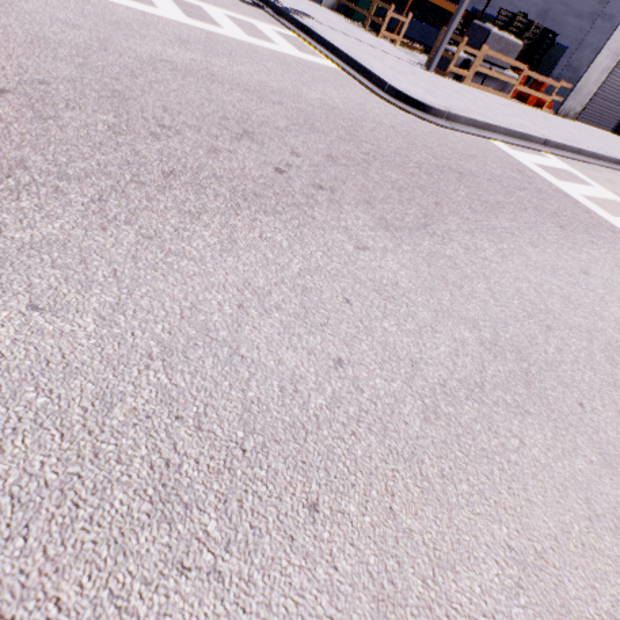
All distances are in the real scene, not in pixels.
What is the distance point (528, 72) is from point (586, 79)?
3.80m

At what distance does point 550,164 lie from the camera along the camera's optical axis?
1083 cm

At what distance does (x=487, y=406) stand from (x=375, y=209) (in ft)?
8.39

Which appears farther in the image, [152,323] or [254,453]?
[152,323]

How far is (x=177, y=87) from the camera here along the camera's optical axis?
17.7ft

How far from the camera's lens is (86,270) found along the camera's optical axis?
2.57 metres

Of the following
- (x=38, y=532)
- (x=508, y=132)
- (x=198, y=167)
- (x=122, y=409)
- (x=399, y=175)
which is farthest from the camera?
(x=508, y=132)

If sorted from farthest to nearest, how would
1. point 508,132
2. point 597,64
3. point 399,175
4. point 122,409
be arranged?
1. point 597,64
2. point 508,132
3. point 399,175
4. point 122,409

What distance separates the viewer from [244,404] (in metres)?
2.31

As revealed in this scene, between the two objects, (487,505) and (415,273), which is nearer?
(487,505)

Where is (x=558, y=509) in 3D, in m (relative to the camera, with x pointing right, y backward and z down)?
(1.42, -2.62, 1.13)

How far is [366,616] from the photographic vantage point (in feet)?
5.97

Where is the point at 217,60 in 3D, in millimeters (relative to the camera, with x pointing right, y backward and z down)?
(-1566, -7018, -4223)

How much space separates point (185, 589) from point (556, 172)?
38.0ft

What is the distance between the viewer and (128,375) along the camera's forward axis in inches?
85.7

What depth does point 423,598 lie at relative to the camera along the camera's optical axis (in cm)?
196

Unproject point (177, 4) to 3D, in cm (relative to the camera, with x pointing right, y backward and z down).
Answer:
(-298, -917, -682)

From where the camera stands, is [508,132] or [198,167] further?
[508,132]

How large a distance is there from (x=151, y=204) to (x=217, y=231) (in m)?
0.55

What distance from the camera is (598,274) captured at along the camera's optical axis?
5950mm

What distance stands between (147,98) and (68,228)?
278 centimetres

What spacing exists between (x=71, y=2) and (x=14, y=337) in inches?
278

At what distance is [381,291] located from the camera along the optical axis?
11.9ft
